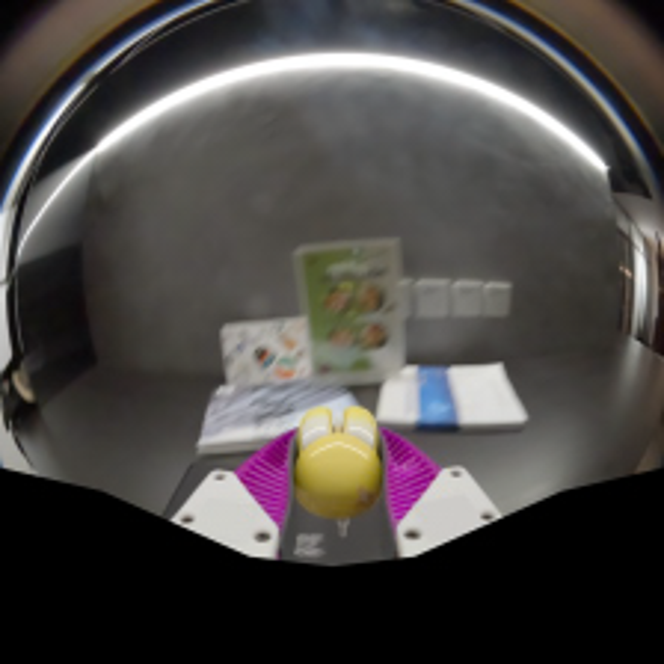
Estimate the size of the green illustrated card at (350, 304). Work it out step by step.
Actual span ≈ 31.1 cm
Edge pixels: (347, 244), (355, 383)
Span in the image = √((355 − 347)² + (383 − 244)²) = 139 px
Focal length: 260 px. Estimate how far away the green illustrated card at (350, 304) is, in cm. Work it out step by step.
Distance from the camera = focal length × actual span ÷ span in the image = 260 × 31.1 ÷ 139 = 58.2 cm
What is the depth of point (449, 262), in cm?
58.6
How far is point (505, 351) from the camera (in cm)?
64.5
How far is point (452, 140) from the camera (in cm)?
49.1
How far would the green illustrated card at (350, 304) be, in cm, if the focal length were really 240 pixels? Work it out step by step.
Distance from the camera = focal length × actual span ÷ span in the image = 240 × 31.1 ÷ 139 = 53.7 cm
